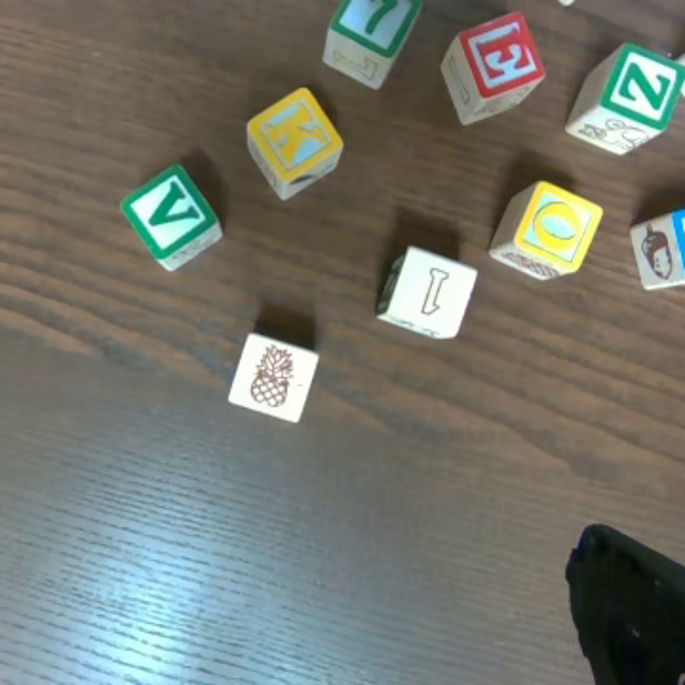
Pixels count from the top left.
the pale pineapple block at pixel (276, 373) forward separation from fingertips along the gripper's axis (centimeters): 15.0
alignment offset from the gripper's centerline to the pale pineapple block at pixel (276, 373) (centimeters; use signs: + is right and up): 0.5, -5.0
